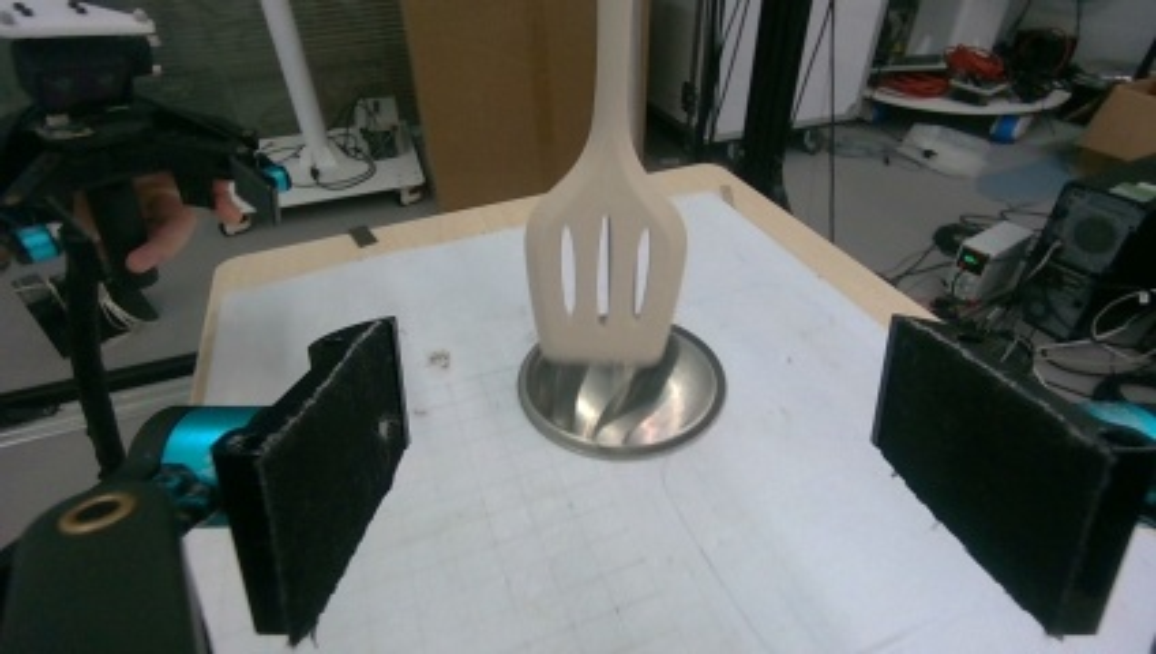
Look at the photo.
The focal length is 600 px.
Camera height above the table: 294 millimeters
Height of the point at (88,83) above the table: 217 millimeters
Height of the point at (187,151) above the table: 179 millimeters
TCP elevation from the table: 220 millimeters
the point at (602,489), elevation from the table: 0 millimeters
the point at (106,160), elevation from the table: 183 millimeters
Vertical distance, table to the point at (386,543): 0 millimeters
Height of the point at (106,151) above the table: 187 millimeters
